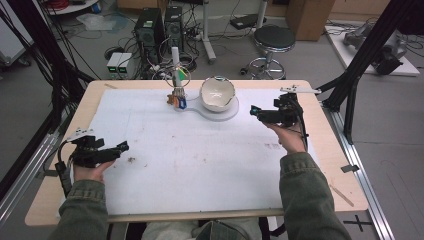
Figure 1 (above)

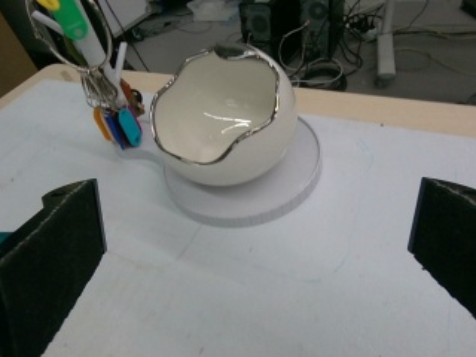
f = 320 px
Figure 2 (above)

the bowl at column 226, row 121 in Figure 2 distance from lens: 34.6 centimeters
